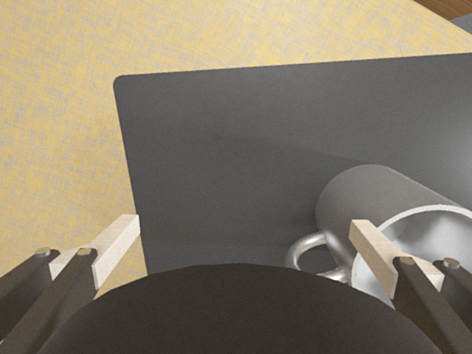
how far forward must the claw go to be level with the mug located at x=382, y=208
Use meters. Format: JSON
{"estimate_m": 0.032}
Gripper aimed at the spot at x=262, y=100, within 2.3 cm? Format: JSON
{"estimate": false}
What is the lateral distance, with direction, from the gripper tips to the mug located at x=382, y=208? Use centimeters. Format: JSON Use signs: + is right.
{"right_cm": 8.2}
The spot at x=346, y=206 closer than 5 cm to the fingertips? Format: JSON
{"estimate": false}
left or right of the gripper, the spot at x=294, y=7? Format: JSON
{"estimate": "right"}
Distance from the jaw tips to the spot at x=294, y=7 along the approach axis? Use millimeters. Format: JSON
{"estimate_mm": 102}
